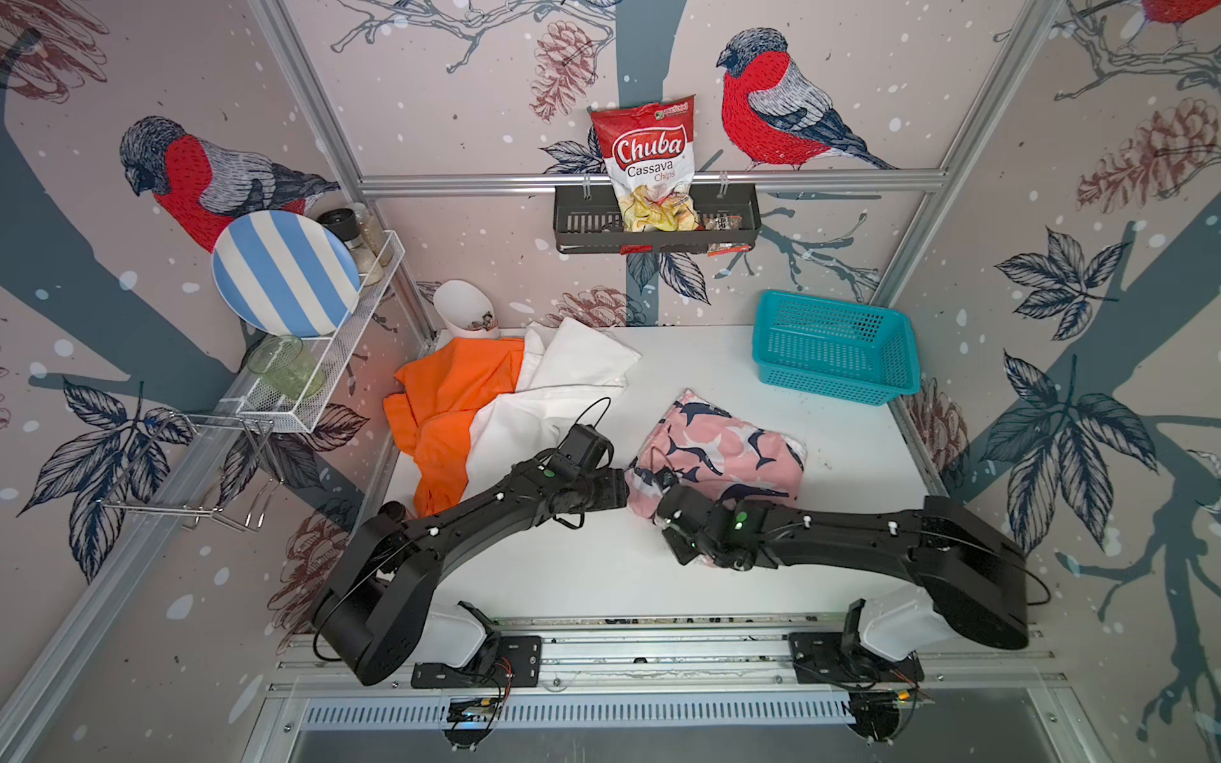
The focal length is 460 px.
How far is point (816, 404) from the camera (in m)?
1.081
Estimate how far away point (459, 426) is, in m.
1.013
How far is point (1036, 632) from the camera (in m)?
0.784
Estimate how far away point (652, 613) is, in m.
0.808
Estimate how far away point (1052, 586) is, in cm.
74.8
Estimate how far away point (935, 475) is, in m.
1.015
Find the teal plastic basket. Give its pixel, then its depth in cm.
(855, 351), 117.9 cm
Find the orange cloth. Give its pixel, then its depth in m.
(439, 397), 1.075 m
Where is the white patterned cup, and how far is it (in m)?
(466, 312), 1.123 m
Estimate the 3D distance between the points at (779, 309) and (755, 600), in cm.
69.5
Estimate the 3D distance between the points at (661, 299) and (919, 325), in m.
0.619
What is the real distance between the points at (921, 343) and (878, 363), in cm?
10.7
